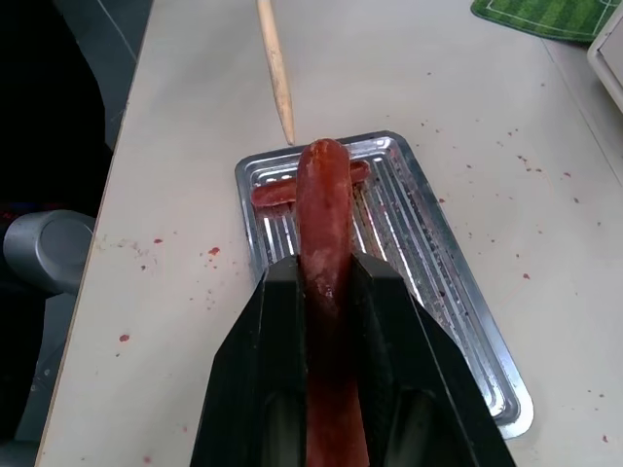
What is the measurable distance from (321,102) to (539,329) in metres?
0.235

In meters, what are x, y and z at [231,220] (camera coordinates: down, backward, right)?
(-0.008, -0.277, -0.053)

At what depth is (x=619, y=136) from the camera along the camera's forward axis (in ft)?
1.009

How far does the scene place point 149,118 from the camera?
329mm

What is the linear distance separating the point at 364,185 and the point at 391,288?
0.216 metres

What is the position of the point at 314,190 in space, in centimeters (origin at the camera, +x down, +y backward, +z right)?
(-1.0, -9.4, 0.2)

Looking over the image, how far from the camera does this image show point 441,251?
10.05 inches

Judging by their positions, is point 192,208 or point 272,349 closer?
point 272,349

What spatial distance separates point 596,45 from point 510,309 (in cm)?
24.1

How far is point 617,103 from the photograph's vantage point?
0.969ft

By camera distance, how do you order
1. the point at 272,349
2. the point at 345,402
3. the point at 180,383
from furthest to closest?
the point at 180,383 → the point at 345,402 → the point at 272,349

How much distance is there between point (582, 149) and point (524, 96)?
68 mm

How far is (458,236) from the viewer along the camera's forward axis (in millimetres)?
266

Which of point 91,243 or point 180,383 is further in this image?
point 91,243

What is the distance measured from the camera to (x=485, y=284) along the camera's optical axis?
0.813ft

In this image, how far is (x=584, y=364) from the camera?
22.2 cm

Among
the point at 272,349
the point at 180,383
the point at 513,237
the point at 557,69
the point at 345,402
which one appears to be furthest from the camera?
the point at 557,69

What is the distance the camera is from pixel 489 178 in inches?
11.40

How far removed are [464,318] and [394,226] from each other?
0.075m

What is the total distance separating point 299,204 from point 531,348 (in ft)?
0.667

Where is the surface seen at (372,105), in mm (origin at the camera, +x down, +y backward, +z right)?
(-108, -329, 58)

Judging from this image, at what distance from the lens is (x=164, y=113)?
0.331 metres
